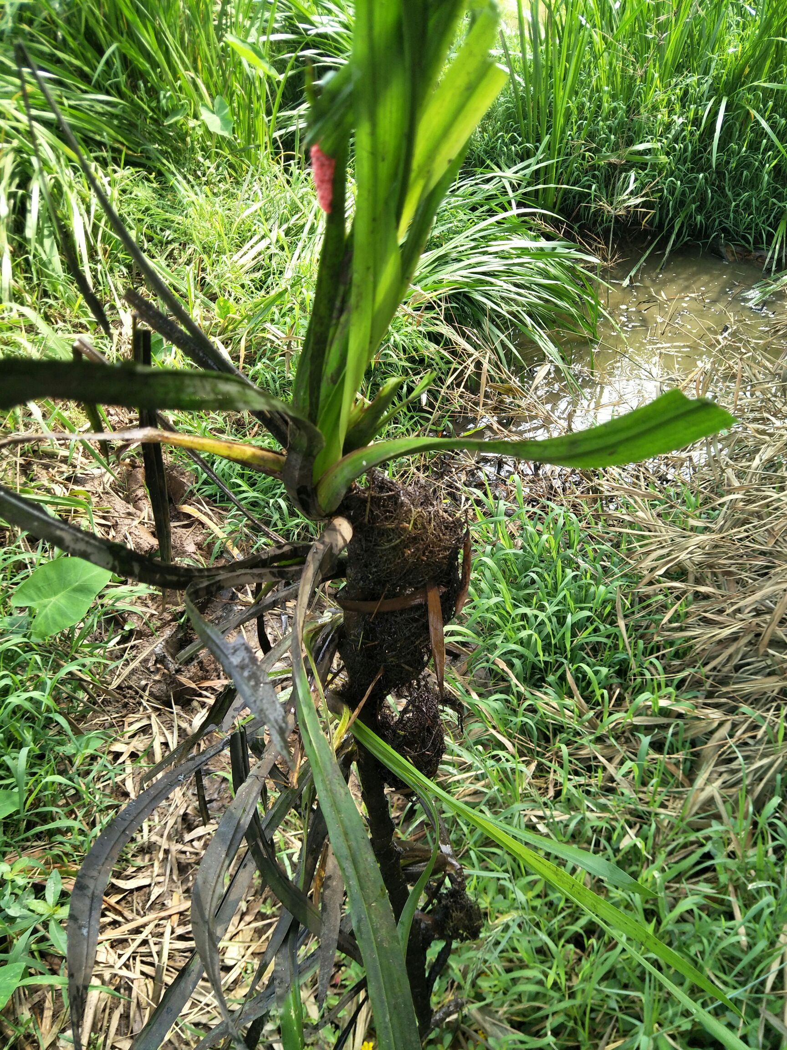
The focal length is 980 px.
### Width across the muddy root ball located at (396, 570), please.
7.9 cm

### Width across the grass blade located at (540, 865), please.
2.1 cm

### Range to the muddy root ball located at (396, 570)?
68.7 cm

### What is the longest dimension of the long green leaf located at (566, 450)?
23.3 cm

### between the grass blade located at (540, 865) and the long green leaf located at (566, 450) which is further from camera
the grass blade

